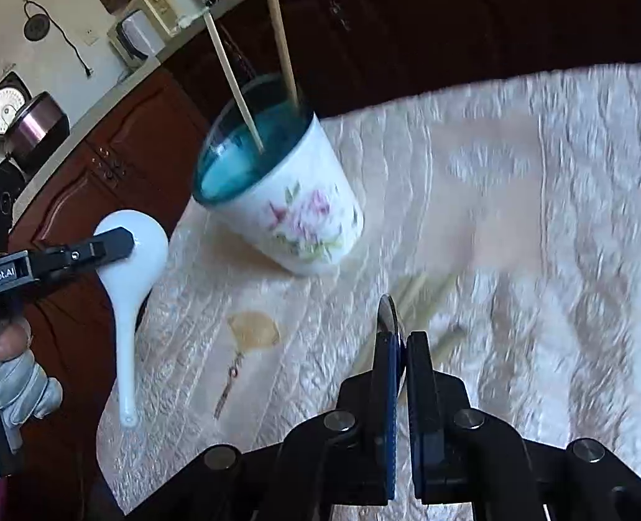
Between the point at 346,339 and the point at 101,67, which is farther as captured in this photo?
the point at 101,67

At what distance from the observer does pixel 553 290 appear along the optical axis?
7.91 inches

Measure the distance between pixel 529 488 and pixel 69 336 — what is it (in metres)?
1.391

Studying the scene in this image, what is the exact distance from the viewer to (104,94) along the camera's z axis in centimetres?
154.4

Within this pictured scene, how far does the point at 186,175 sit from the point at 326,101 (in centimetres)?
62.4

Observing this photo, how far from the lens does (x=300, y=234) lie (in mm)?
301

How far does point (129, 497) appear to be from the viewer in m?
0.294

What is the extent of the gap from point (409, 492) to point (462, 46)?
2.994ft

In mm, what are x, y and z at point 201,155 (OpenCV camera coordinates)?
(-112, -93, 330)

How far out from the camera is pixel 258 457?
0.249 feet

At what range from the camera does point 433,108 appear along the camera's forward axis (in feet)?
1.008

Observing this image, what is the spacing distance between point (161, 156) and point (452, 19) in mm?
1075

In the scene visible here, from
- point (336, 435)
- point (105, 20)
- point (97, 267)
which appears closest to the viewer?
point (336, 435)

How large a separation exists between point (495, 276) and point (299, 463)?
20.4 cm

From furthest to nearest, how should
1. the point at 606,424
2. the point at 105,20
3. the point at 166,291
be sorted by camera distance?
the point at 105,20
the point at 166,291
the point at 606,424

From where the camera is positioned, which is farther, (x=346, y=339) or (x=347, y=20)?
(x=347, y=20)

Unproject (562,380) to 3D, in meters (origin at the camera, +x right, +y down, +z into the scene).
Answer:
(0.125, 0.066, 0.167)

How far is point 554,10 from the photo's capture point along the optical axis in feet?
1.877

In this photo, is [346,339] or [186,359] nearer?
[346,339]

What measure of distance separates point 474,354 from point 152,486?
304 millimetres

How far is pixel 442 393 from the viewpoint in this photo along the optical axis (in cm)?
8.8

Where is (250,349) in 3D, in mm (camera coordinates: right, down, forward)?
(-63, 77, 325)

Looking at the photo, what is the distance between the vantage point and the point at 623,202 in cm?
19.5
